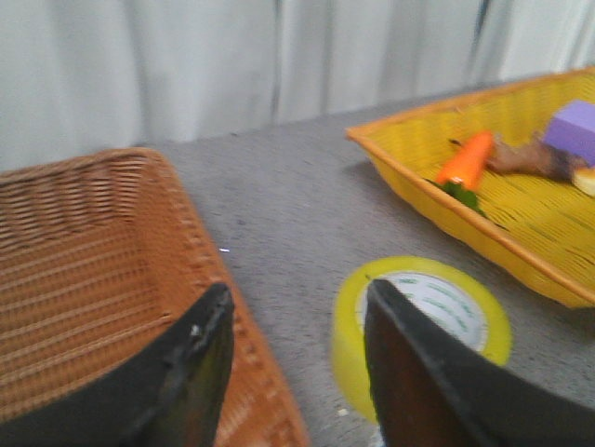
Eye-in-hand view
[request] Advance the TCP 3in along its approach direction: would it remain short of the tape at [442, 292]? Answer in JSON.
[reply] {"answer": true}
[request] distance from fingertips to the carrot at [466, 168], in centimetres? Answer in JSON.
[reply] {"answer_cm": 38.6}
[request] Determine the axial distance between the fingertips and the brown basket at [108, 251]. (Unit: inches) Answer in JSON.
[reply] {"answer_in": 10.0}
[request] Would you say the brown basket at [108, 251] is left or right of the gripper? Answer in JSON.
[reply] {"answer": "left"}
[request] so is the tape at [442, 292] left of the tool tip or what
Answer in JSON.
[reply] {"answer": false}
